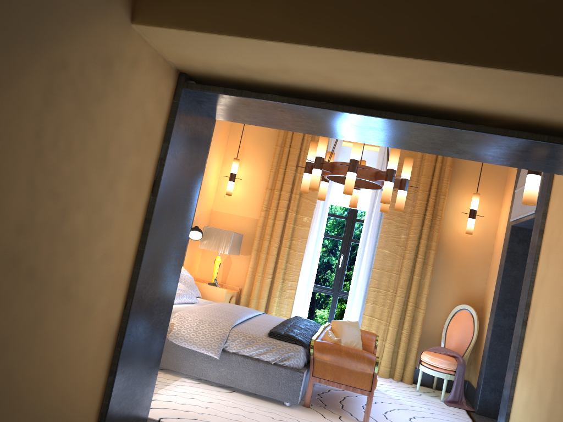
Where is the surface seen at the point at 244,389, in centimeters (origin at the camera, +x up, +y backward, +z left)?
(-149, -431, 33)

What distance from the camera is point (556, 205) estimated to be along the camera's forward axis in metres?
4.31

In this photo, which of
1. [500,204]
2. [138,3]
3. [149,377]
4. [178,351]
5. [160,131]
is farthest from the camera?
[500,204]

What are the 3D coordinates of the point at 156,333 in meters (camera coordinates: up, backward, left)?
(-0.70, -3.07, 0.79)

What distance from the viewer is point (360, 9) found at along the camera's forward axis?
202cm

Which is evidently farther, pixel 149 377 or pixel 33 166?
pixel 149 377

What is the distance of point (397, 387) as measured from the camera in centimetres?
587

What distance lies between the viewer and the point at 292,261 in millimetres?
6683

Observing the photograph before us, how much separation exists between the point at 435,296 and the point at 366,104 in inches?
174

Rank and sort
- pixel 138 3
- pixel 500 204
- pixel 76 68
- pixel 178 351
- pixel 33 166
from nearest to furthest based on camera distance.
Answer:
pixel 33 166 → pixel 76 68 → pixel 138 3 → pixel 178 351 → pixel 500 204

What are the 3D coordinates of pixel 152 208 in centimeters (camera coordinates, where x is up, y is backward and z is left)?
(7, -271, 72)

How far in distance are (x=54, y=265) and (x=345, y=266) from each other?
5.26 m

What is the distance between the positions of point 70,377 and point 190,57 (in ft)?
5.50

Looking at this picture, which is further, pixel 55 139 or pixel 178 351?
pixel 178 351

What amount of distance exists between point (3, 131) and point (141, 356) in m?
1.71

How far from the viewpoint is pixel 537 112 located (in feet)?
7.36

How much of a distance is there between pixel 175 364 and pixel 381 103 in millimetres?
3071

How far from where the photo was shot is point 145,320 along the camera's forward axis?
2.88m

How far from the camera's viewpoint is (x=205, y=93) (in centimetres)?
276

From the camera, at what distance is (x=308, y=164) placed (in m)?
4.94

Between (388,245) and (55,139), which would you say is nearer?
(55,139)

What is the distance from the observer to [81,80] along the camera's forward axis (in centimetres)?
197

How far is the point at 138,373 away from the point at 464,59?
2432 millimetres
